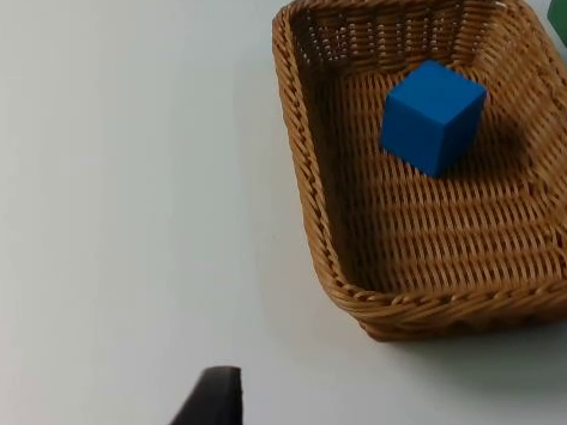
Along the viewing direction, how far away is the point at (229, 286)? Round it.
48 cm from the camera.

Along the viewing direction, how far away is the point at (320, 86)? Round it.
60 cm from the camera.

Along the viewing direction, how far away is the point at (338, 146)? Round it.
56 cm from the camera.

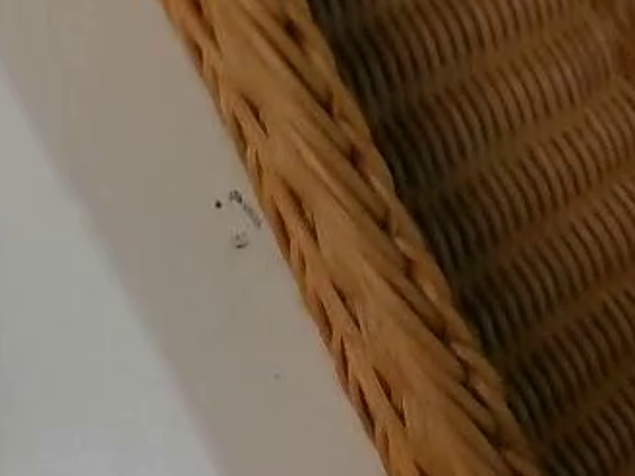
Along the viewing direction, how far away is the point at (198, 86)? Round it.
31 cm from the camera.

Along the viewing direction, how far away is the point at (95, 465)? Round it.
26 cm from the camera.

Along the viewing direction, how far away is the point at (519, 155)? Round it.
35 cm from the camera.

